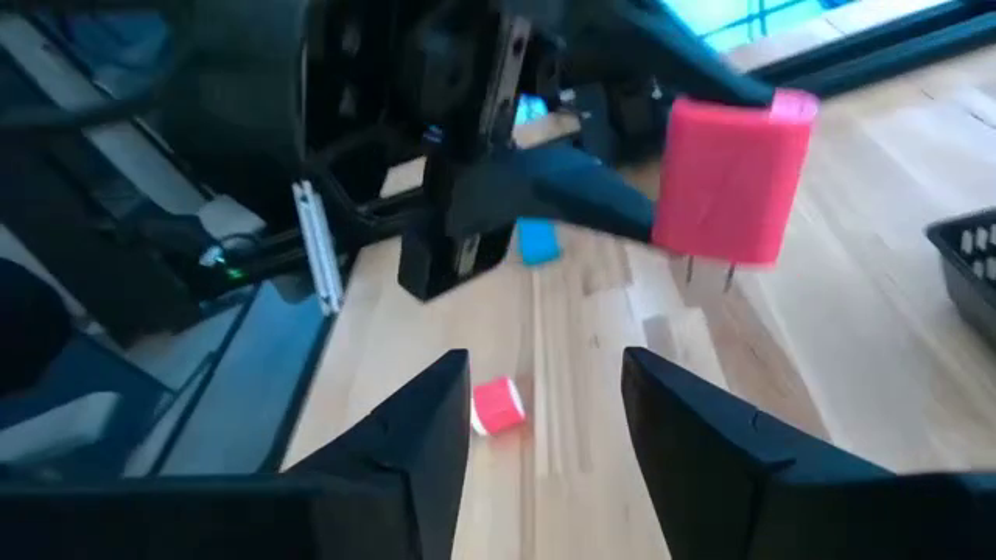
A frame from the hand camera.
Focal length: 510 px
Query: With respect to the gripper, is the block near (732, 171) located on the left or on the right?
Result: right
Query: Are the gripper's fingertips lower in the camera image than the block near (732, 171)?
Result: yes
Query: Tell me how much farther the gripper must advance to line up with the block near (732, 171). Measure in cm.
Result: 2.7
